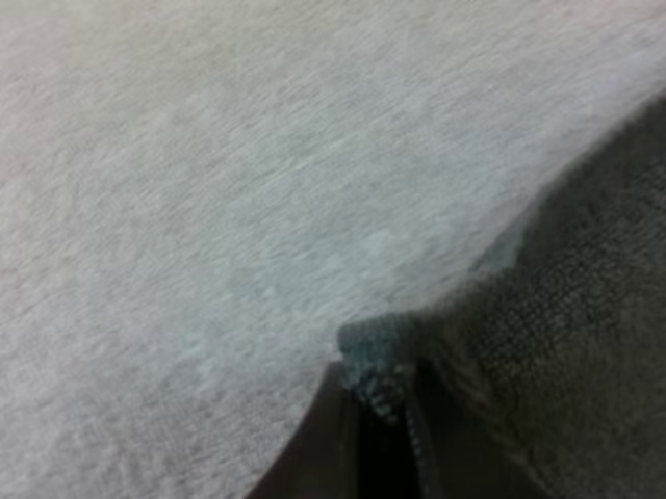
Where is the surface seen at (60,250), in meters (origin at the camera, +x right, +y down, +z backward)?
(-0.099, -0.004, -0.222)

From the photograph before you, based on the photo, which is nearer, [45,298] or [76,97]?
[45,298]

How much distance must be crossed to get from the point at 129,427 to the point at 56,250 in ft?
0.233

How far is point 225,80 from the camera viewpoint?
10.18 inches

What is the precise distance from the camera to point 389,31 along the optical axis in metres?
0.271

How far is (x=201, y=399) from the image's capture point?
7.74 inches

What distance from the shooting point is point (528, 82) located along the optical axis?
257 mm

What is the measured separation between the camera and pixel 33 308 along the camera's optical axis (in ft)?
0.695

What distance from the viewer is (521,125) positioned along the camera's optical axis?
0.246 meters

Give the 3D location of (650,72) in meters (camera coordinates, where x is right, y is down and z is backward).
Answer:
(0.123, -0.076, -0.257)

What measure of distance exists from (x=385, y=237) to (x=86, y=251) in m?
0.104

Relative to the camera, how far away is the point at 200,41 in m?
0.269

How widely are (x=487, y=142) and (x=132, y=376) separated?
152 millimetres

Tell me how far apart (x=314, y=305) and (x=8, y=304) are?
0.102 meters

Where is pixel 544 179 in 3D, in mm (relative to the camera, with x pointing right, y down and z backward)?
(73, -30, -234)

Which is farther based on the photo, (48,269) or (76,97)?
(76,97)

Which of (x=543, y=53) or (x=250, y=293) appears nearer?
(x=250, y=293)

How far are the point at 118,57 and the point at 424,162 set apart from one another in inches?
5.31

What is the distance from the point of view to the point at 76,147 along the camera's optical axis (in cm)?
24.3

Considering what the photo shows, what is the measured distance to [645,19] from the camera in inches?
10.75

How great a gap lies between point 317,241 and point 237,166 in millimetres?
45
